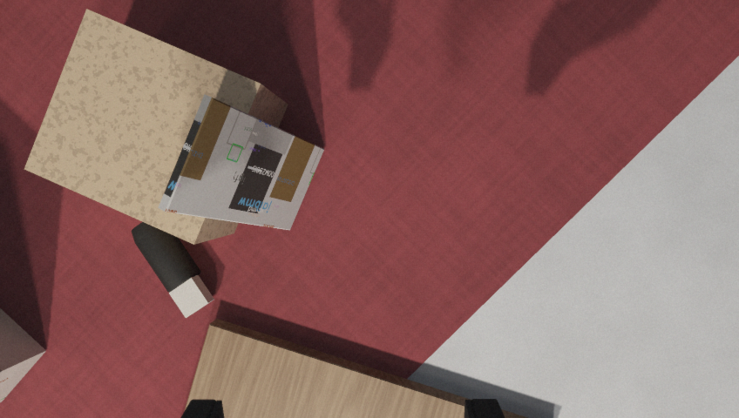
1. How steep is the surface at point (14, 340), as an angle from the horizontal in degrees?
90
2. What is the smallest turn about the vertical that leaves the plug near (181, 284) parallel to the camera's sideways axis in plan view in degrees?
56
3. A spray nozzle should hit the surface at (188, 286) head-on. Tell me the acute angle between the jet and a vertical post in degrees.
1
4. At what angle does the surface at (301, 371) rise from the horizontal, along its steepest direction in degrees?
0
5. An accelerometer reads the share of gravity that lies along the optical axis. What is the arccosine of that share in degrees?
4
